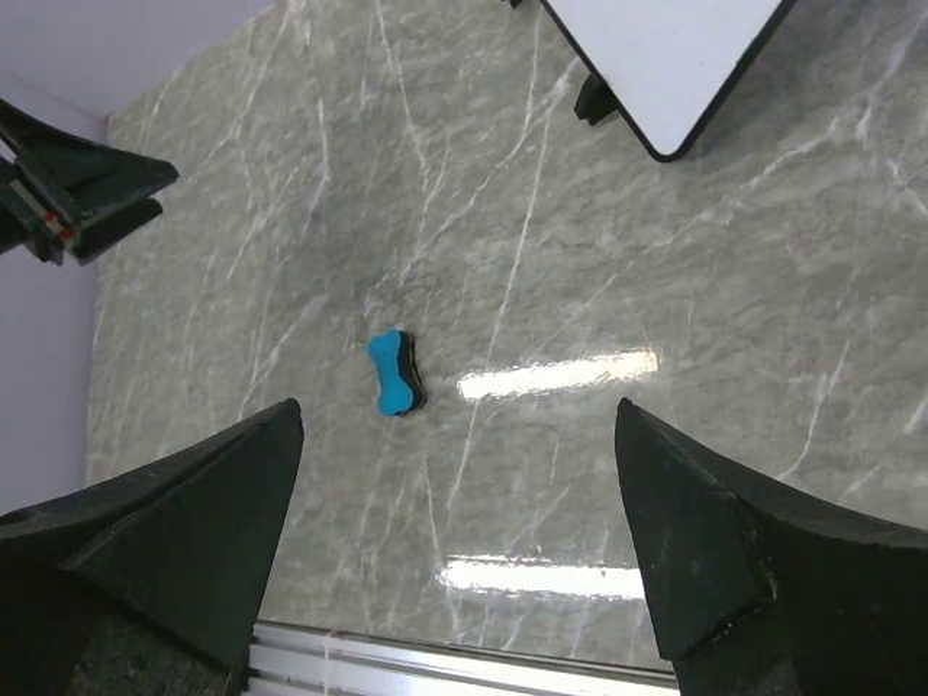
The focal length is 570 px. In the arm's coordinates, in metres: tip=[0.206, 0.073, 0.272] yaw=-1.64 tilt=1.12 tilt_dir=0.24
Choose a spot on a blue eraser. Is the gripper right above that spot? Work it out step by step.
Blue eraser: pixel (392, 348)
Where the gripper would land: (691, 425)
Offset right in the image ≈ -0.237 m
Offset up in the image ≈ 0.066 m
Image right, in the arm's axes = (cos(yaw), sin(yaw)) = (cos(-1.64), sin(-1.64)) = (-0.069, -0.998)
Image up, in the arm's axes = (-sin(yaw), cos(yaw)) = (0.998, -0.069)
Move = offset right × image right + offset up × image up = -0.237 × (-0.069, -0.998) + 0.066 × (0.998, -0.069) = (0.082, 0.232) m
Goal = tip + move = (0.206, 0.073) + (0.082, 0.232) = (0.288, 0.305) m
Length of the move = √(0.082² + 0.232²) = 0.246 m
Lined up (within 0.02 m)? 0.246 ≥ 0.02, so no
